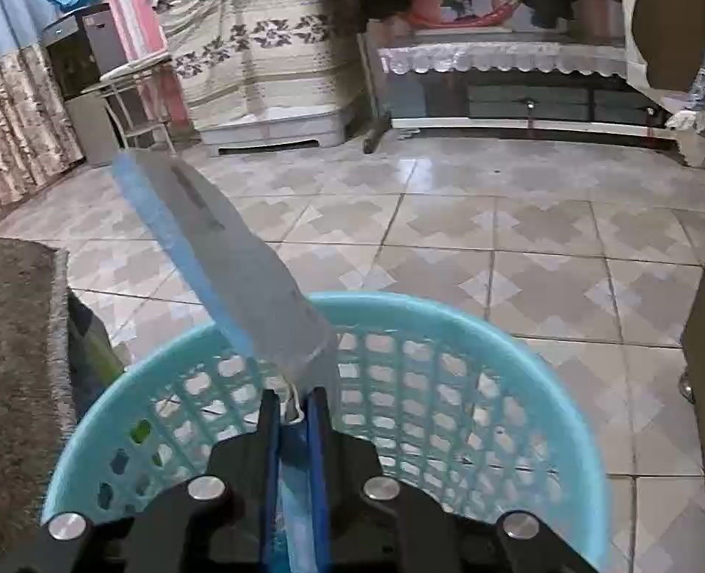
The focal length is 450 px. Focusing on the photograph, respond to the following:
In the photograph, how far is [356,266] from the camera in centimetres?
118.1

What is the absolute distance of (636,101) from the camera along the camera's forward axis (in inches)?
56.94

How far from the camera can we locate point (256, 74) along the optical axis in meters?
1.759

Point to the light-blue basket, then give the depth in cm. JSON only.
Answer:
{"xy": [436, 358], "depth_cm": 25.4}

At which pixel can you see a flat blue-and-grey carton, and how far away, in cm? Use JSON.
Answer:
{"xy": [230, 270], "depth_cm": 11.6}

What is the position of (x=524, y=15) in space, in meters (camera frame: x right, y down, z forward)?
(0.809, -1.184, 1.654)

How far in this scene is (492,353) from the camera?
22.1 centimetres

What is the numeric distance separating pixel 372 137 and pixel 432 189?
0.526m

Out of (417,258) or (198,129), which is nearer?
(417,258)

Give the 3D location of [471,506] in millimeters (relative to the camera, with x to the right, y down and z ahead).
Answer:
(85, 149, 278)

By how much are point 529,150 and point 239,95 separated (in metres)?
1.243

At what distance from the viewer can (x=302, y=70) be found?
171.8cm

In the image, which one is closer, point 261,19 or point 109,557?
point 109,557

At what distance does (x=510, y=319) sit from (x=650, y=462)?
434 mm

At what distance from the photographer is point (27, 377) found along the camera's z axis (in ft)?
0.857

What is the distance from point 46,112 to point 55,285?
272.2cm

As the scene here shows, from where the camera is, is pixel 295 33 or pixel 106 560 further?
pixel 295 33

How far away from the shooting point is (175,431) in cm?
26.3

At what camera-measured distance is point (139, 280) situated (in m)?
1.302
